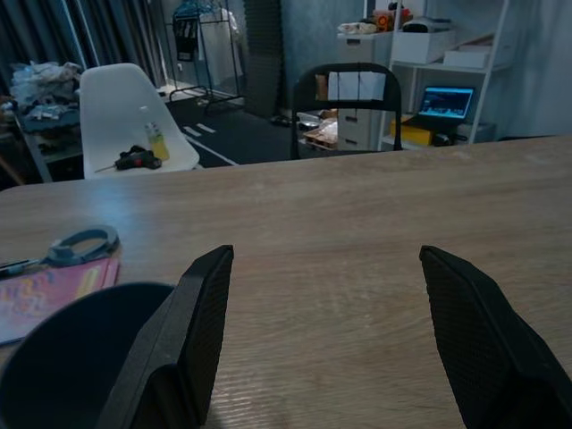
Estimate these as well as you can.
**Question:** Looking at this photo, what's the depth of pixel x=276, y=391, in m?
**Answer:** The depth of pixel x=276, y=391 is 0.225 m.

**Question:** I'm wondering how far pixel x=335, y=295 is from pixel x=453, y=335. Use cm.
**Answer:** Pixel x=453, y=335 and pixel x=335, y=295 sit about 21.4 cm from each other.

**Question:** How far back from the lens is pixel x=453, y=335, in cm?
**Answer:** The depth of pixel x=453, y=335 is 8.6 cm.

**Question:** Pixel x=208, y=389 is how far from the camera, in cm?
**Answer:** From the lens, pixel x=208, y=389 is about 7.9 cm away.

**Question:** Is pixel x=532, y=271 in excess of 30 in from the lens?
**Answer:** nope

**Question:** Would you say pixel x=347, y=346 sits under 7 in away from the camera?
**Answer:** nope

